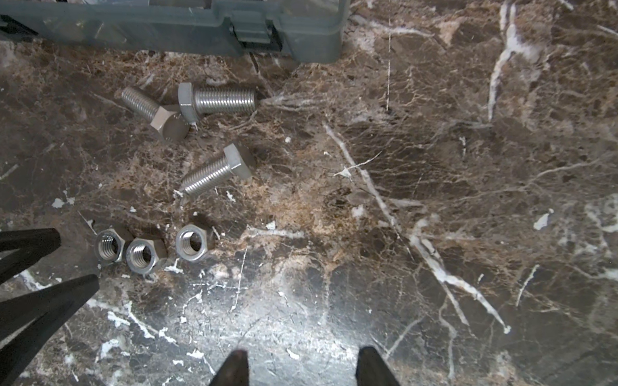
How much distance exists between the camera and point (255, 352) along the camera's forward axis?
0.190 m

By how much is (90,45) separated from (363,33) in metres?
0.208

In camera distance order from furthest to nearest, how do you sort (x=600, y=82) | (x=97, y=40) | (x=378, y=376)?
(x=97, y=40), (x=600, y=82), (x=378, y=376)

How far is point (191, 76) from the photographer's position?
20.7 cm

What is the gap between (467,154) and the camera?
0.182 m

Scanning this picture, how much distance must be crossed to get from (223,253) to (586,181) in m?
0.240

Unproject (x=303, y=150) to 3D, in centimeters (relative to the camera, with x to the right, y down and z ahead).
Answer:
(-0.4, -2.8, 19.4)

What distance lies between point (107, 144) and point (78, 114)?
1.37 inches

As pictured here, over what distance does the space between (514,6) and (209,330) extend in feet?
0.955

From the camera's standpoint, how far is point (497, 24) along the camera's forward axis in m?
0.184

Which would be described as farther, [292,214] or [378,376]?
[292,214]

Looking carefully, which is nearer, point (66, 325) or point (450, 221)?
point (450, 221)

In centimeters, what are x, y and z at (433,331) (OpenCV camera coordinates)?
(8.1, 8.5, 17.7)

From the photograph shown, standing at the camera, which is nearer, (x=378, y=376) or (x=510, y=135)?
(x=378, y=376)

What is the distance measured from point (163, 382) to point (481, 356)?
0.226 meters

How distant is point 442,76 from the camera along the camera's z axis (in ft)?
0.611

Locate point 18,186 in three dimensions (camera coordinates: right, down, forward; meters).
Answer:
(-0.242, -0.004, 0.220)

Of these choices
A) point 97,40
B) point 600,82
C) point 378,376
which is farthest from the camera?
point 97,40

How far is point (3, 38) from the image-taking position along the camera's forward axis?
0.218 m

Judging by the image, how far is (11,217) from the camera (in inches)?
8.62

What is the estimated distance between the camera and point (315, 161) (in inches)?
7.58

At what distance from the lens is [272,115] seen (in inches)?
7.79

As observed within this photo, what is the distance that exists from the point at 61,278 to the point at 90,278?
7.7 cm
